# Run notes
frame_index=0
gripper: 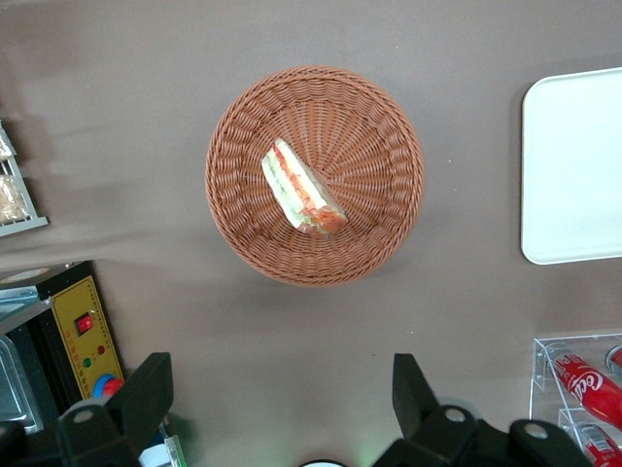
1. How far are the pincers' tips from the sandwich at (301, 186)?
about 32 cm
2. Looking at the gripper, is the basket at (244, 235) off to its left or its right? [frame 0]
left
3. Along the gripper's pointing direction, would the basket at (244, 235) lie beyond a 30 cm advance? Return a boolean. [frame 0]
true
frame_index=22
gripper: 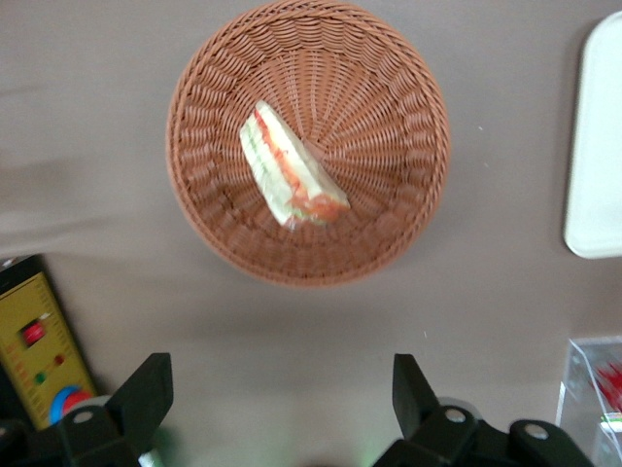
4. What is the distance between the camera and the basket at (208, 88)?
about 39 cm
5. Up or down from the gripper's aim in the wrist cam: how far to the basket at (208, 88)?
up: 17 cm
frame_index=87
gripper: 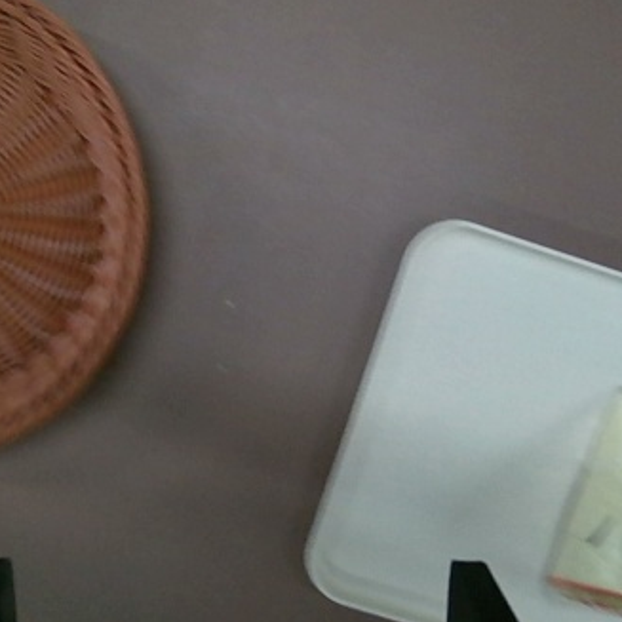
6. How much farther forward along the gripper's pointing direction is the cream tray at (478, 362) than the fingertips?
about 32 cm
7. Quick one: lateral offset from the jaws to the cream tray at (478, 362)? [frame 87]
right: 14 cm
